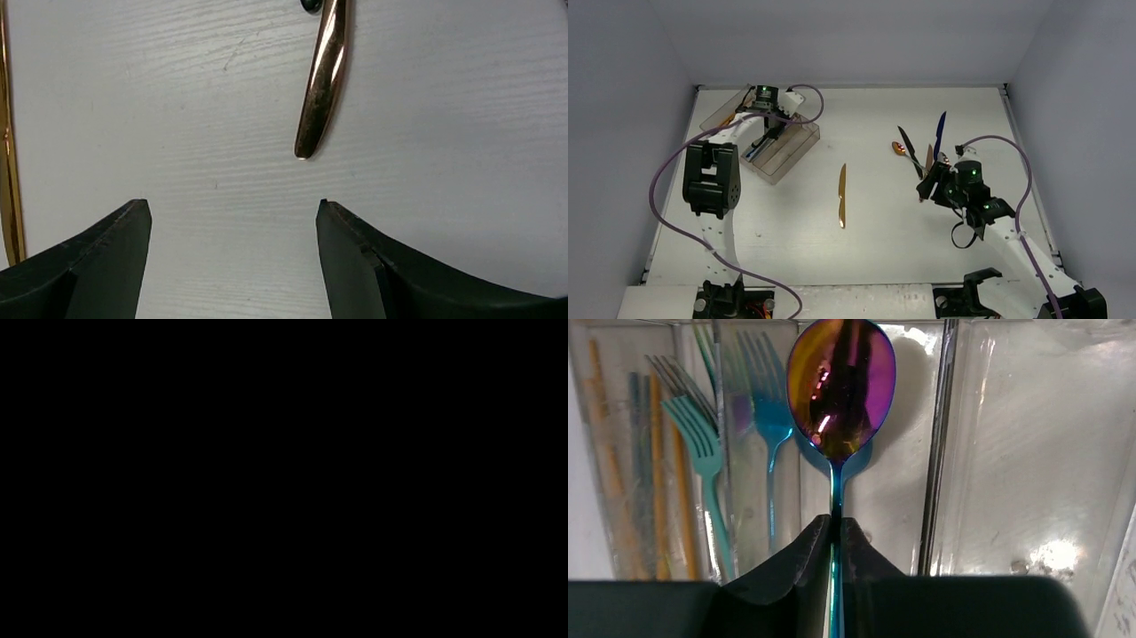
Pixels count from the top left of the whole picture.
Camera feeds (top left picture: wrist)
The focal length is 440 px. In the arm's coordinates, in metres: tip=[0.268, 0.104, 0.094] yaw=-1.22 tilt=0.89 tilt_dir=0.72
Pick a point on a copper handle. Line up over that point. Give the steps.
Copper handle: pixel (328, 51)
Where the gripper would land: (305, 180)
Error right in the image ≈ 0.013 m
Error up in the image ≈ 0.067 m
Image right, in the arm's axes = (cos(yaw), sin(yaw)) = (cos(-1.22), sin(-1.22)) = (0.344, -0.939)
Image up, in the arm's axes = (-sin(yaw), cos(yaw)) = (0.939, 0.344)
Move = error right * image right + error up * image up = 0.013 * (0.344, -0.939) + 0.067 * (0.939, 0.344) = (0.067, 0.011) m
New position = tip + move = (0.268, 0.104) + (0.067, 0.011) = (0.335, 0.115) m
Length of the move = sqrt(0.067^2 + 0.011^2) = 0.068 m
Lined up to begin with (within 0.02 m)? 0.068 >= 0.02, so no
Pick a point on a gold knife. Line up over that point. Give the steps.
Gold knife: pixel (4, 141)
Where the gripper would land: (305, 180)
Error right in the image ≈ -0.231 m
Error up in the image ≈ 0.021 m
Image right, in the arm's axes = (cos(yaw), sin(yaw)) = (cos(-1.22), sin(-1.22)) = (0.344, -0.939)
Image up, in the arm's axes = (-sin(yaw), cos(yaw)) = (0.939, 0.344)
Move = error right * image right + error up * image up = -0.231 * (0.344, -0.939) + 0.021 * (0.939, 0.344) = (-0.060, 0.224) m
New position = tip + move = (0.268, 0.104) + (-0.060, 0.224) = (0.208, 0.328) m
Length of the move = sqrt((-0.060)^2 + 0.224^2) = 0.232 m
Lined up to begin with (within 0.02 m)? 0.232 >= 0.02, so no
